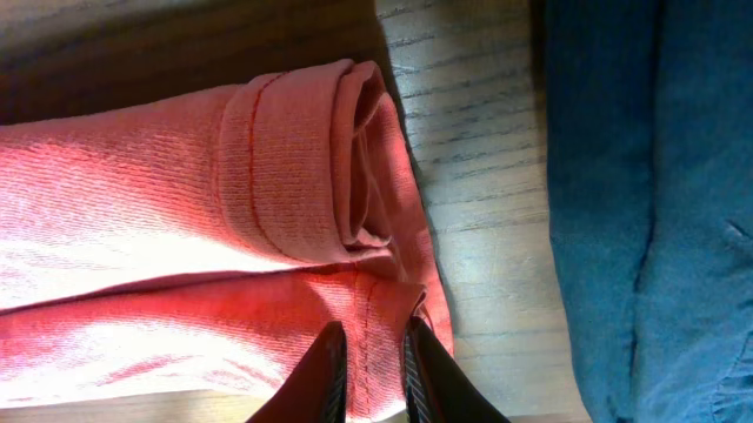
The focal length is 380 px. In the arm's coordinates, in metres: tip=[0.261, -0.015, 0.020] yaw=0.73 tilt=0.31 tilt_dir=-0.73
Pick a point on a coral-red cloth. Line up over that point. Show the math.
Coral-red cloth: at (213, 221)
Where the gripper would land: (372, 349)
Offset right in the picture ≈ -0.026 m
Offset up in the picture ≈ 0.046 m
Picture right, in the arm's axes = (cos(yaw), sin(yaw)) = (cos(0.73), sin(0.73)) = (0.745, 0.667)
Picture up, in the arm's axes = (-sin(yaw), cos(yaw)) = (-0.667, 0.745)
Move = offset right · picture right + offset up · picture up = -0.026 · (0.745, 0.667) + 0.046 · (-0.667, 0.745) = (-0.050, 0.017) m
New position = tip + move = (0.261, -0.015) + (-0.050, 0.017) = (0.211, 0.002) m
Length of the move = √((-0.050)² + 0.017²) = 0.053 m
Lined up to begin with (within 0.02 m)? 0.053 ≥ 0.02, so no
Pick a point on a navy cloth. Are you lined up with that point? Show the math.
Navy cloth: at (650, 59)
Where the gripper would land: (372, 349)
Offset right in the picture ≈ 0.039 m
Offset up in the picture ≈ 0.070 m
Picture right, in the arm's axes = (cos(yaw), sin(yaw)) = (cos(0.73), sin(0.73)) = (0.745, 0.667)
Picture up, in the arm's axes = (-sin(yaw), cos(yaw)) = (-0.667, 0.745)
Move = offset right · picture right + offset up · picture up = 0.039 · (0.745, 0.667) + 0.070 · (-0.667, 0.745) = (-0.018, 0.078) m
New position = tip + move = (0.261, -0.015) + (-0.018, 0.078) = (0.243, 0.063) m
Length of the move = √((-0.018)² + 0.078²) = 0.080 m
Lined up (within 0.02 m)? 0.080 ≥ 0.02, so no
